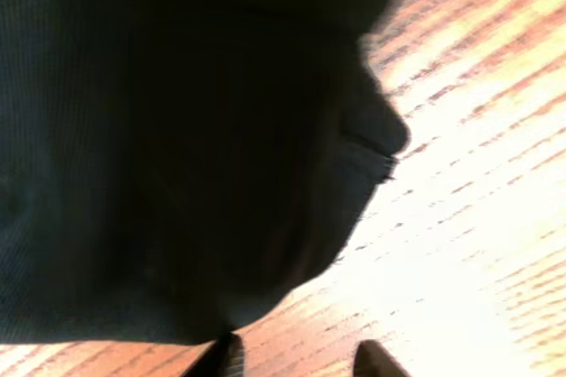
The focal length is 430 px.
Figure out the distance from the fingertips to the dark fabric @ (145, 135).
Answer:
2.3 inches
